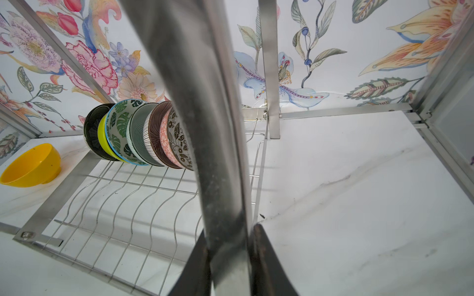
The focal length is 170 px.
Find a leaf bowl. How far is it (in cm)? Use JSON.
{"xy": [120, 112], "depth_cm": 26.7}
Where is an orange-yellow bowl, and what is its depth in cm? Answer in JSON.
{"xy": [35, 169], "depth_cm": 37.8}
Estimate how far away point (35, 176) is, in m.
0.387
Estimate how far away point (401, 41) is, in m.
0.285
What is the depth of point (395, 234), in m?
0.207
